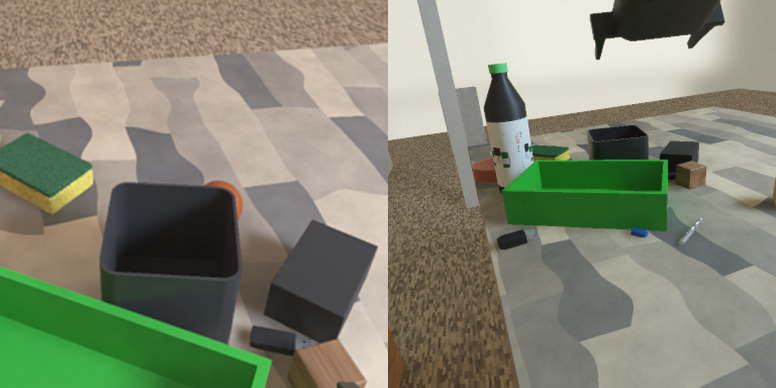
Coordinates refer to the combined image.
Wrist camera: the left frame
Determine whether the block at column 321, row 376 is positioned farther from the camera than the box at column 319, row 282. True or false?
false
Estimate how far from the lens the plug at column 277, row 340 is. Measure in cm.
roughly 41.9 centimetres
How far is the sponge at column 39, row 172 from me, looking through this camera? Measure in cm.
roughly 52.4 centimetres
